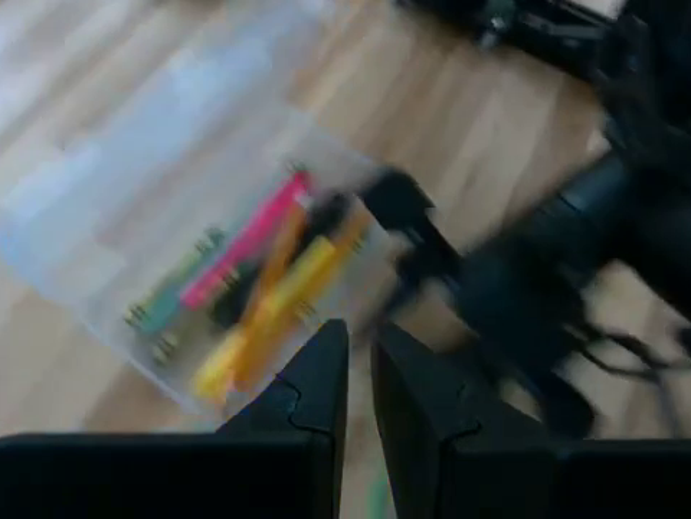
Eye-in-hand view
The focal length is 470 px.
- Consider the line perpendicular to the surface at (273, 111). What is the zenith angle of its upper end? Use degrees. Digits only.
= 0
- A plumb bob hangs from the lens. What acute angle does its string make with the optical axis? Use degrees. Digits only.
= 26
